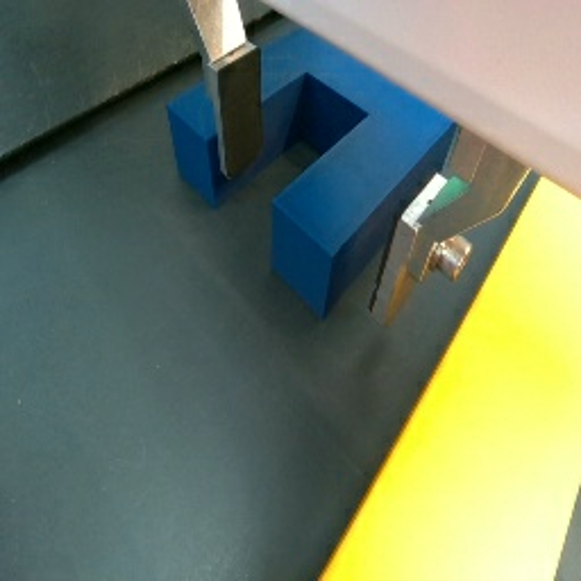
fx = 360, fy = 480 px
The estimated depth of the spot at (339, 164) from the camera is 0.148 m.
From the camera's viewpoint, the closer of the spot at (563, 477) and the spot at (248, 184) is the spot at (563, 477).
Relative to the camera, the spot at (121, 32) sits at a depth of 0.205 m.
Of the pair the spot at (103, 312) and the spot at (430, 466), the one farther out is the spot at (103, 312).
The spot at (470, 184) has a depth from the camera of 0.093 m.
